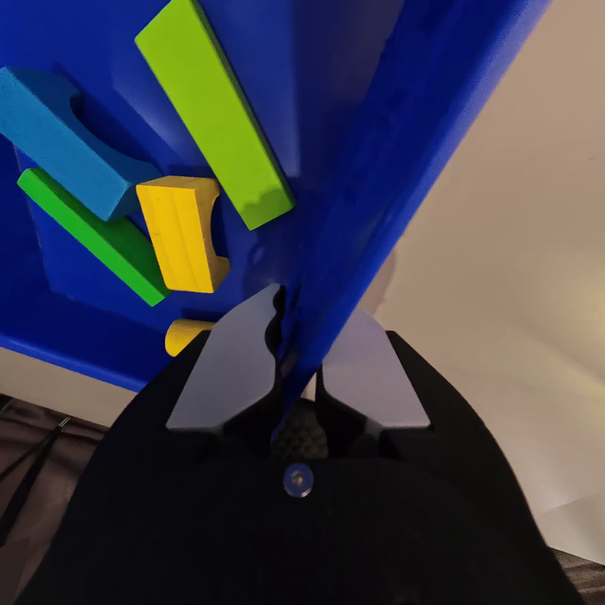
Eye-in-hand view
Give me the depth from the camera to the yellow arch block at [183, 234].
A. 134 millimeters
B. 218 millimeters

A

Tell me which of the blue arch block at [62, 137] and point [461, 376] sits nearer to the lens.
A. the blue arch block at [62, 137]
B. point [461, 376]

A

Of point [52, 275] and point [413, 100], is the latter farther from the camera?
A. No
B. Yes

A

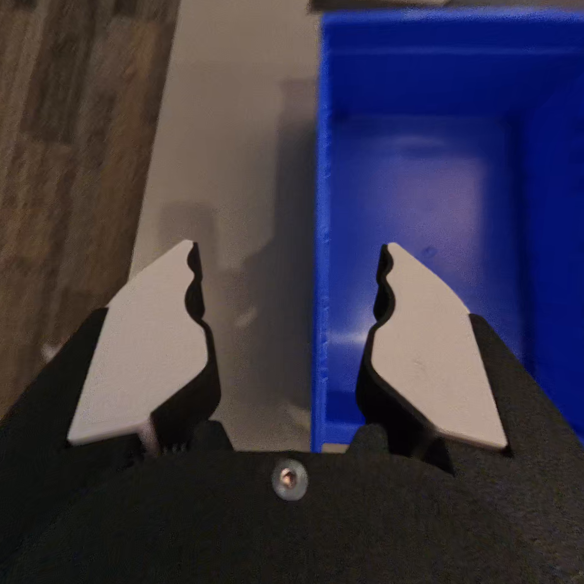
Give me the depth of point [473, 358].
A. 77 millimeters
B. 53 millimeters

A

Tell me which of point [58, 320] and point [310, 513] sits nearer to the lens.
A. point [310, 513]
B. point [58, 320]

A

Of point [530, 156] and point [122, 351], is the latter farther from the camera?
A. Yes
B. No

B

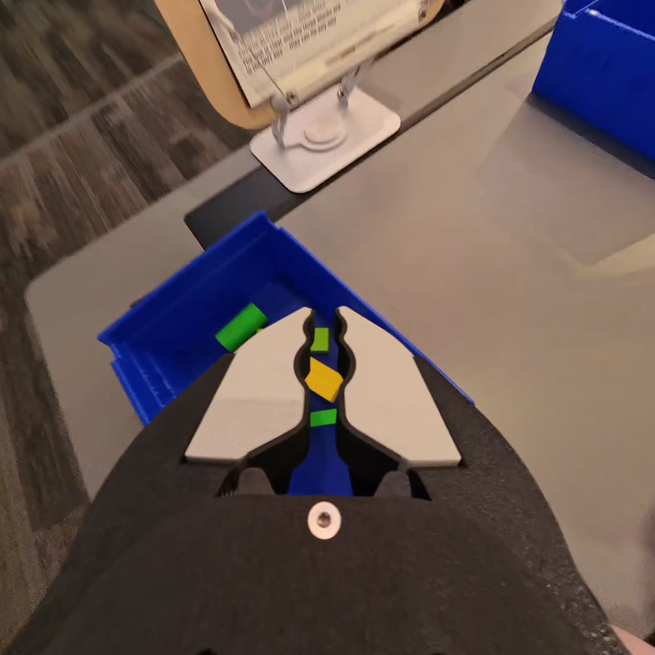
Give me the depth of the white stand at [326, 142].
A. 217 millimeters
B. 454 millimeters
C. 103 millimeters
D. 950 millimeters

B

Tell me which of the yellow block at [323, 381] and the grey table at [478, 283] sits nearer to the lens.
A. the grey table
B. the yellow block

B

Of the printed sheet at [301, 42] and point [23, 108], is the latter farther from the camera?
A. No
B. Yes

B

